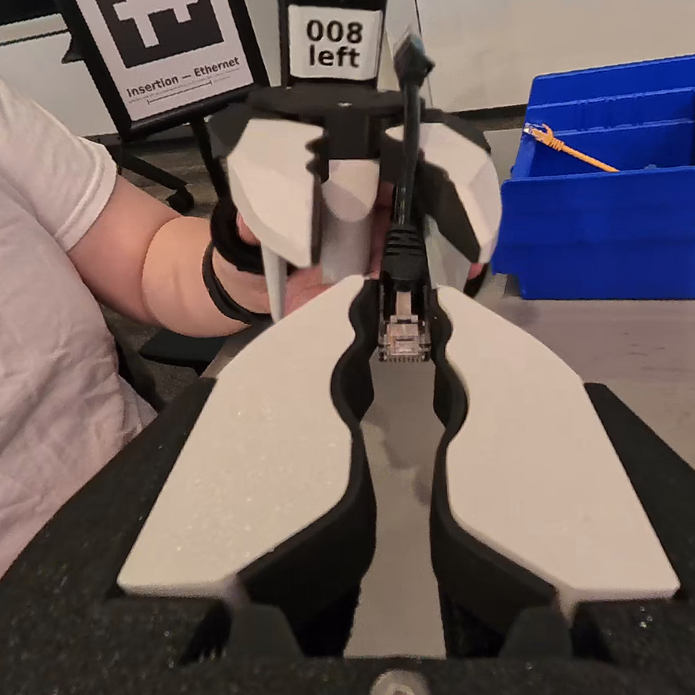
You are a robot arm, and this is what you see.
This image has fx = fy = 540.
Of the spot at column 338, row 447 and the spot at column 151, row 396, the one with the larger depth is the spot at column 151, row 396.
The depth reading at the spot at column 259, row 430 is 8.5 cm.
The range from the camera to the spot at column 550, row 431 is 8.1 cm.
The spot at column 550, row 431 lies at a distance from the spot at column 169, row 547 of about 5.6 cm.
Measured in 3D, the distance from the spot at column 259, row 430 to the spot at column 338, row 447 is 1.3 cm.
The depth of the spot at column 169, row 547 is 6.9 cm.
